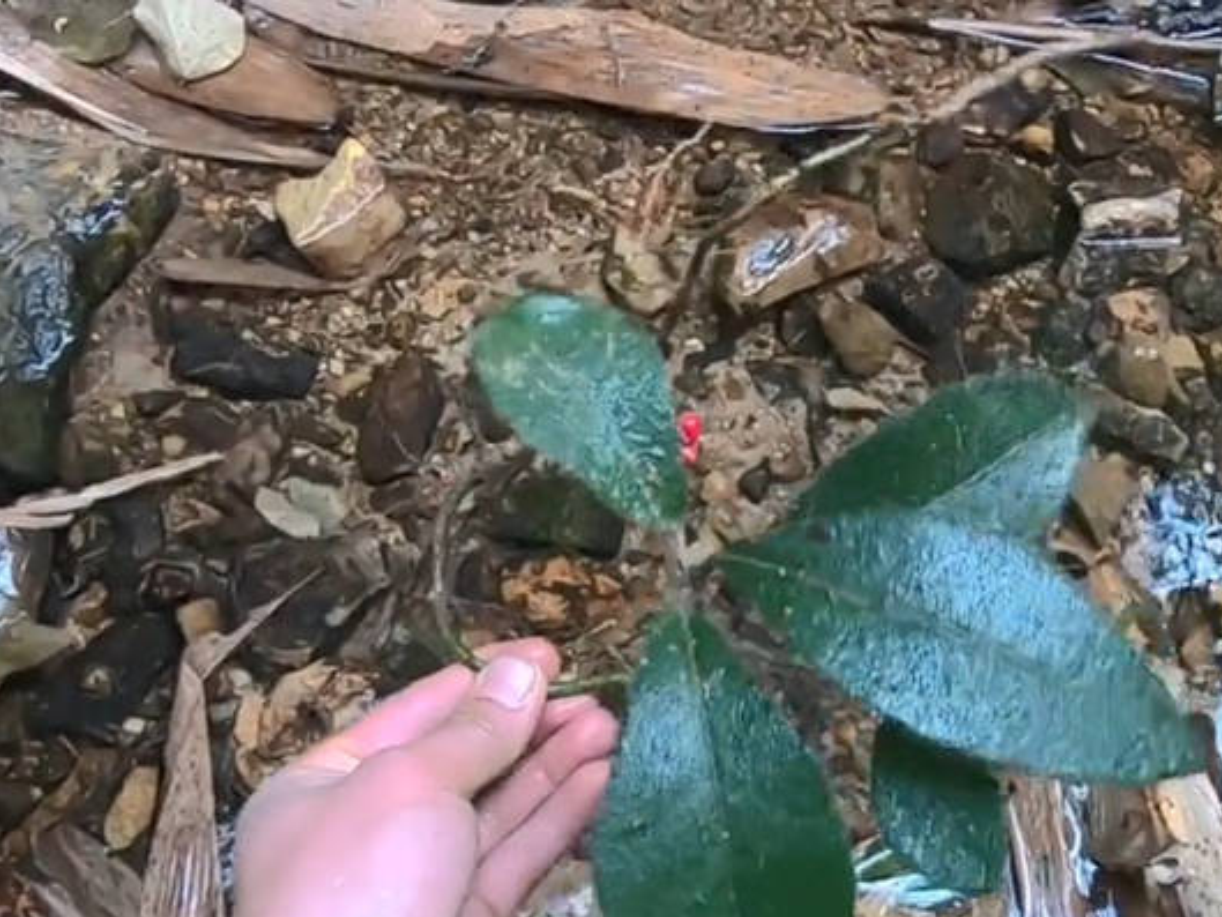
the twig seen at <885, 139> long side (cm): 22.2
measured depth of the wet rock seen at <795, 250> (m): 1.316
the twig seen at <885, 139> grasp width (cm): 0.9
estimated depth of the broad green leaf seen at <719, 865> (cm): 101.6
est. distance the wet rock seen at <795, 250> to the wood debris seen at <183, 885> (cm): 35.0
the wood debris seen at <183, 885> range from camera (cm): 121.3
